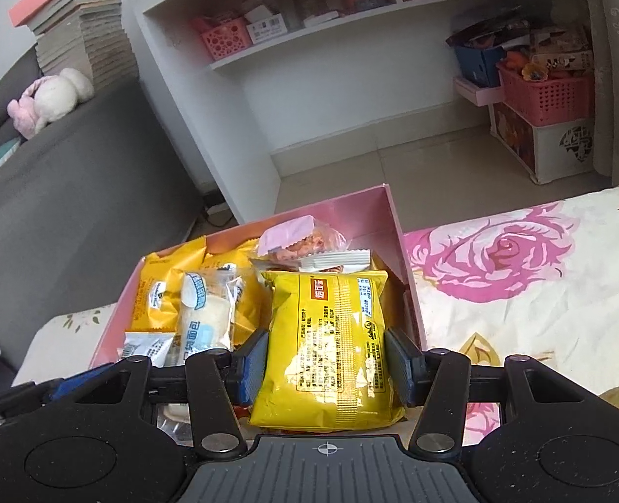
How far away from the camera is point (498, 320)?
0.673 feet

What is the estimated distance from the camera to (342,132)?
1.075m

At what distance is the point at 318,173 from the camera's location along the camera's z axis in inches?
43.89

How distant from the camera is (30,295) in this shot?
1.593ft

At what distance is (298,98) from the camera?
101.0 centimetres

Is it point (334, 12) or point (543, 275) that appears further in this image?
point (334, 12)

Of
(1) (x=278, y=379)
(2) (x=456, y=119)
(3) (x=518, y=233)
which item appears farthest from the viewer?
(2) (x=456, y=119)

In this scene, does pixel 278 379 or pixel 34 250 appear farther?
pixel 34 250

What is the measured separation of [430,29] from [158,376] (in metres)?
1.066

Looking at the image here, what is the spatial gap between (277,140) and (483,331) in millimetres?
1004

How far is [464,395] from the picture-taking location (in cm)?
7.1

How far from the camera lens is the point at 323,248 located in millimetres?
230

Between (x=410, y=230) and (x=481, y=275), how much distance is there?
565mm

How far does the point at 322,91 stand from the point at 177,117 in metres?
0.440

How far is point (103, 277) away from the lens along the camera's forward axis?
26.24 inches

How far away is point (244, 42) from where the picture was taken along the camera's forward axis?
0.773 metres

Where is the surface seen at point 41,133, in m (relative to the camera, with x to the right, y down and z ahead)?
(-0.541, -0.232, 0.564)

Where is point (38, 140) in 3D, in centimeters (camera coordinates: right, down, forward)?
(-53.0, -21.1, 54.7)

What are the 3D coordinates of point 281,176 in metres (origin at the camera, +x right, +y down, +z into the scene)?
(-0.092, -0.242, 1.171)

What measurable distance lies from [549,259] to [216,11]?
87.9 centimetres

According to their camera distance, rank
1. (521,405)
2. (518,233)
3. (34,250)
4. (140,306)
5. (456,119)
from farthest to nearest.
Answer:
(456,119) > (34,250) > (140,306) > (518,233) > (521,405)

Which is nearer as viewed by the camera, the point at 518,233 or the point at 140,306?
the point at 518,233

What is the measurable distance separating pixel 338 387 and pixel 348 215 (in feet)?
0.639
